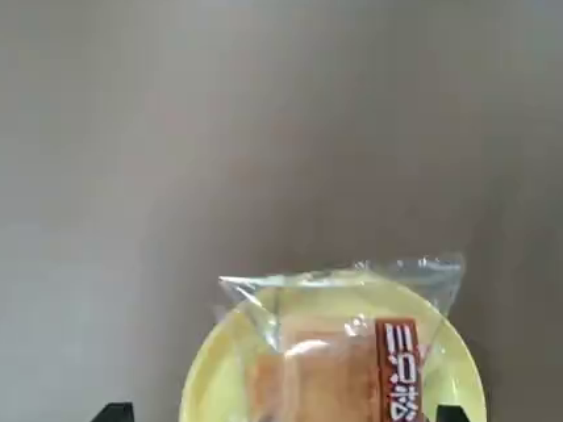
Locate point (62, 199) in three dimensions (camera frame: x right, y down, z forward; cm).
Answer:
(-14.1, -0.7, 34.0)

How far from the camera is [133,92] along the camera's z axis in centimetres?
34.8

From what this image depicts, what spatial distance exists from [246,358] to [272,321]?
2.9 cm

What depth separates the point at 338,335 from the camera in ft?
0.765

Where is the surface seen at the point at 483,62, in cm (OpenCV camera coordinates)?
(13.9, -10.2, 35.0)

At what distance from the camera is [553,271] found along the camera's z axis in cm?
33.1

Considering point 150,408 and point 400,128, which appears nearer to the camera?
point 150,408

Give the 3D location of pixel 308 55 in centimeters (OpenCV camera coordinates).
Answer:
(1.9, -10.4, 35.1)

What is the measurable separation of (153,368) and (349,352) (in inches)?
6.03

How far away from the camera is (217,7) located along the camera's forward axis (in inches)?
14.01

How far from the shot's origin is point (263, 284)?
0.331 m

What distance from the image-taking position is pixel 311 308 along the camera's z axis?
32.2 cm

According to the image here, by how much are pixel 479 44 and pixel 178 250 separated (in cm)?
24.8

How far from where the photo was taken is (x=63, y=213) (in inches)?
13.32

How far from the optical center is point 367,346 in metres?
0.229

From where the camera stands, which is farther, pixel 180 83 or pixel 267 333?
pixel 180 83

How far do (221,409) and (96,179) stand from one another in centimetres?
16.8

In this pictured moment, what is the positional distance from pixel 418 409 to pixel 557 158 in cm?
21.7

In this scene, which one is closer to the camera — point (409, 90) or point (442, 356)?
point (442, 356)

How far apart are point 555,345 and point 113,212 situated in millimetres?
305

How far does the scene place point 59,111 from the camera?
1.138 ft
